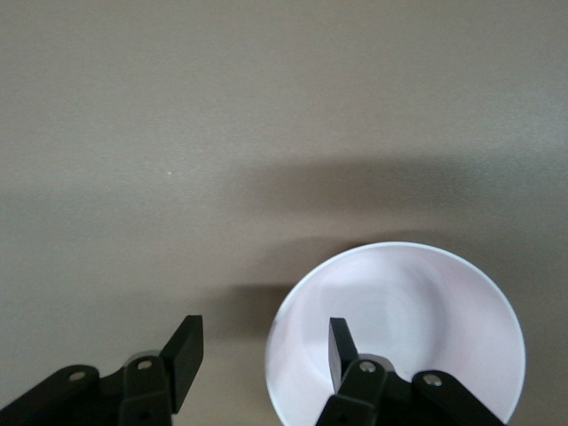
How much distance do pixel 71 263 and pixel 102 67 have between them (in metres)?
0.115

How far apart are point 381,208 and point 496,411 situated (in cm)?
11.1

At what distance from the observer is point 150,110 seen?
0.193 meters

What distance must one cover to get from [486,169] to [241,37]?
0.504 feet

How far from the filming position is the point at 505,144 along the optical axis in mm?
188

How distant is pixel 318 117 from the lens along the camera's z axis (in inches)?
7.49

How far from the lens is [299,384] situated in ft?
0.599

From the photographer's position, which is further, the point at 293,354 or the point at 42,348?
the point at 42,348

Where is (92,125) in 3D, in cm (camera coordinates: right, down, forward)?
(-11.1, -5.2, 19.5)

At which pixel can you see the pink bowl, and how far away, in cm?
[418,311], 19.4 cm

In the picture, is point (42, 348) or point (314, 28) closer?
point (314, 28)

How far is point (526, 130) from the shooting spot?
187 mm

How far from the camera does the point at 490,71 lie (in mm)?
185

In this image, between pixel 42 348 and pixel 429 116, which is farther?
pixel 42 348

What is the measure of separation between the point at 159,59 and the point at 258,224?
10.7cm

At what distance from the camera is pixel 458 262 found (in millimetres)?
162

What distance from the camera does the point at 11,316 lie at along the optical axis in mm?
208

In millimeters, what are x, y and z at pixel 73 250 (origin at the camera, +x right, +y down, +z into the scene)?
(-127, 20, 203)
